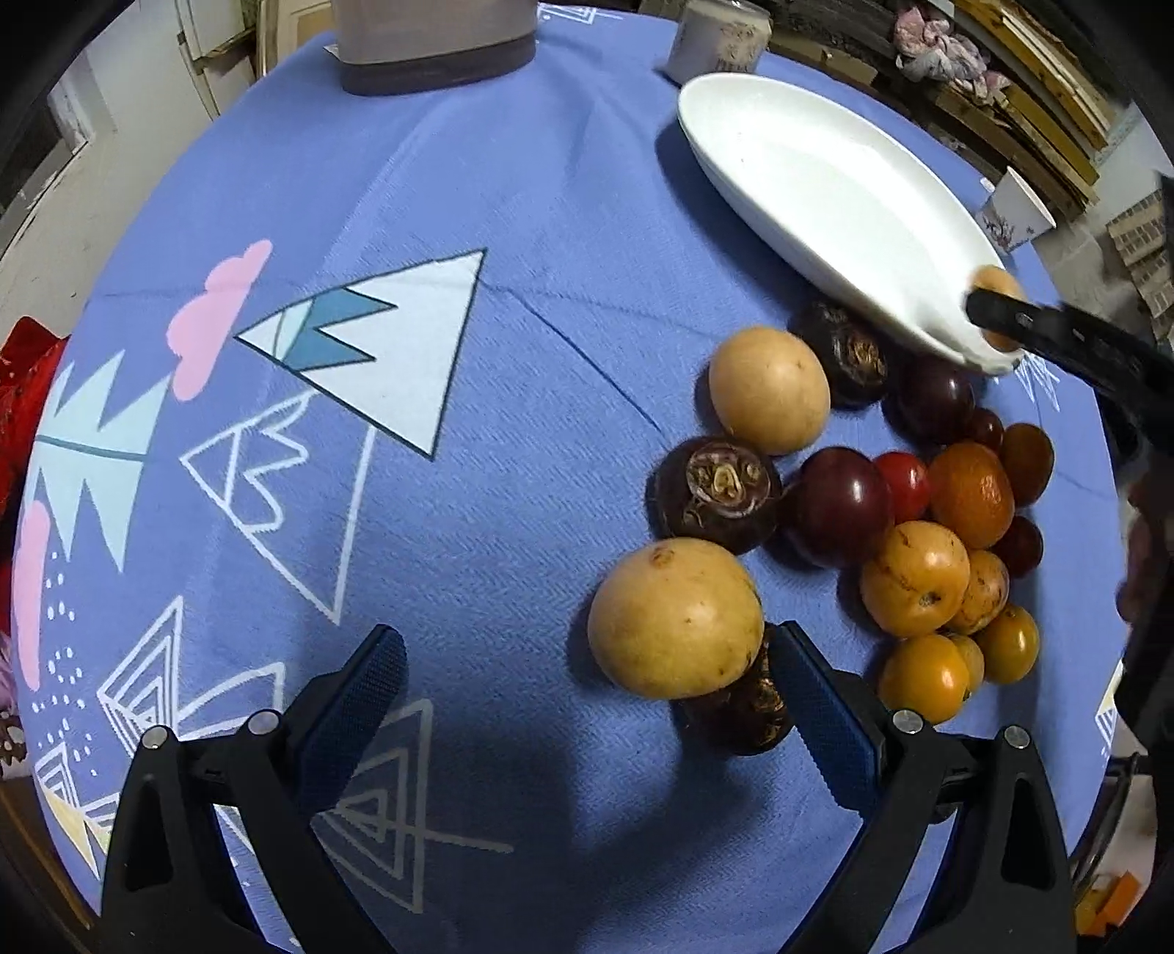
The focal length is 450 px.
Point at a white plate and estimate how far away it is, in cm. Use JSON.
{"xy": [825, 187], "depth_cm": 20.6}
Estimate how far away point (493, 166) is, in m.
0.178
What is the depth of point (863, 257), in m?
0.191
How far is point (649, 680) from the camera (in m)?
0.101
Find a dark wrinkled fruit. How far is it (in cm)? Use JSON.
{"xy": [715, 488], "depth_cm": 13.0}
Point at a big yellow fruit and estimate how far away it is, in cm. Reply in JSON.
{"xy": [674, 621], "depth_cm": 9.8}
